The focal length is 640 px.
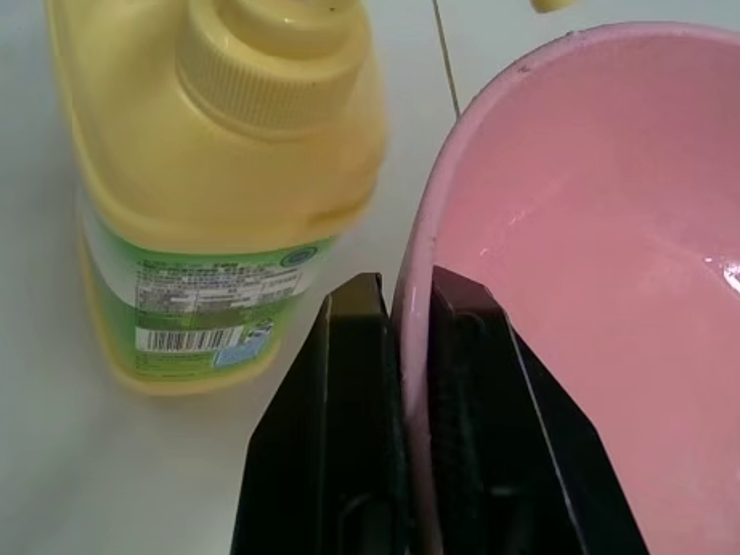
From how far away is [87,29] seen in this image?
4.64 inches

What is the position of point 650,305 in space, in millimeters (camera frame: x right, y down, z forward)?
(66, 6, 148)

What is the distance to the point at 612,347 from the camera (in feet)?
0.469

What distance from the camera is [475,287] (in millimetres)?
82

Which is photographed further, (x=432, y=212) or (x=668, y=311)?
(x=668, y=311)

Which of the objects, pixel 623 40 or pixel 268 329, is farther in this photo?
pixel 268 329

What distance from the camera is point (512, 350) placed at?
0.072 metres

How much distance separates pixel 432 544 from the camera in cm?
6.7

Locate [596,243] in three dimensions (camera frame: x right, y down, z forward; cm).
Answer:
(5.2, -0.8, 14.5)

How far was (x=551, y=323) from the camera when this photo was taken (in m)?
0.139

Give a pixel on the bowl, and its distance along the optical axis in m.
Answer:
(636, 316), 0.146 m

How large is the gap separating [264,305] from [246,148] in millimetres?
59

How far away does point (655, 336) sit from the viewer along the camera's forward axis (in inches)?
5.78

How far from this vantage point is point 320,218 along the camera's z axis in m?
0.132

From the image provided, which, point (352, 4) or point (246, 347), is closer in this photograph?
point (352, 4)

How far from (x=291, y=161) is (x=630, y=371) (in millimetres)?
88

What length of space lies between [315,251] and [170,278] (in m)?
0.032

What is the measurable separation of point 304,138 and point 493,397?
64 mm
